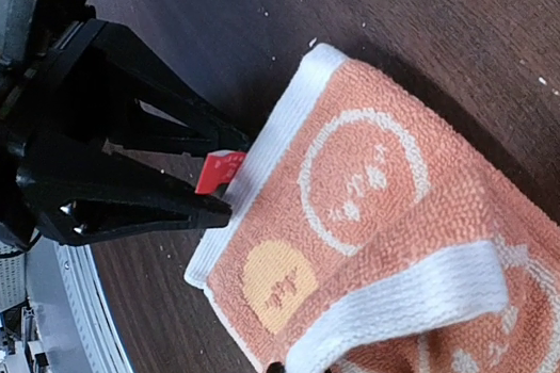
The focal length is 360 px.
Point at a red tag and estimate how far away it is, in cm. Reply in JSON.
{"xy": [221, 165], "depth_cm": 14.8}
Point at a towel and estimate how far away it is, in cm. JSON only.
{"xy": [513, 341], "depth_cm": 7.6}
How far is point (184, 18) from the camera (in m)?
0.202
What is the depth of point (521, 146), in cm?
9.1
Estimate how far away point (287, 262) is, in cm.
14.1
